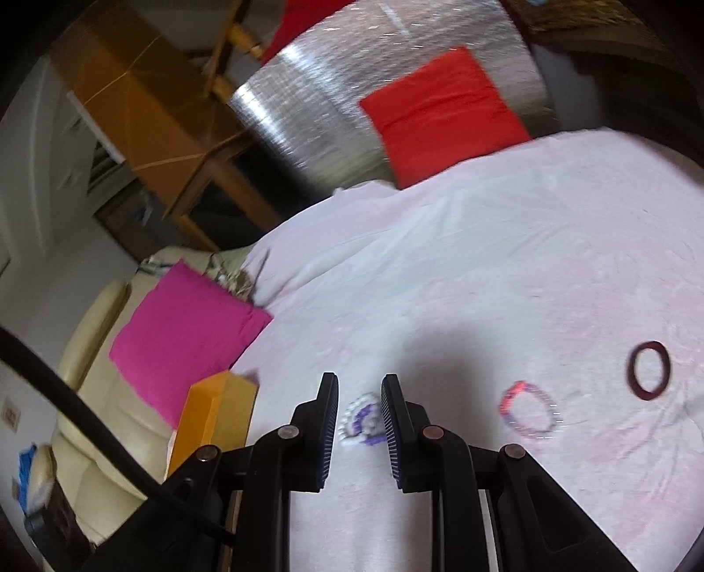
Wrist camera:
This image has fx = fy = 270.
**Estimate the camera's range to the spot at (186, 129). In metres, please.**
About 0.658 metres

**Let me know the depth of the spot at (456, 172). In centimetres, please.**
About 50.0 centimetres

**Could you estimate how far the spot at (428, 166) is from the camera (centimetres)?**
About 62.0 centimetres

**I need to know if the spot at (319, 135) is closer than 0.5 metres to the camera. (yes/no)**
No

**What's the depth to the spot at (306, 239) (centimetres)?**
About 64.4 centimetres

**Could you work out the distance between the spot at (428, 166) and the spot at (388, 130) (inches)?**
About 7.8 inches

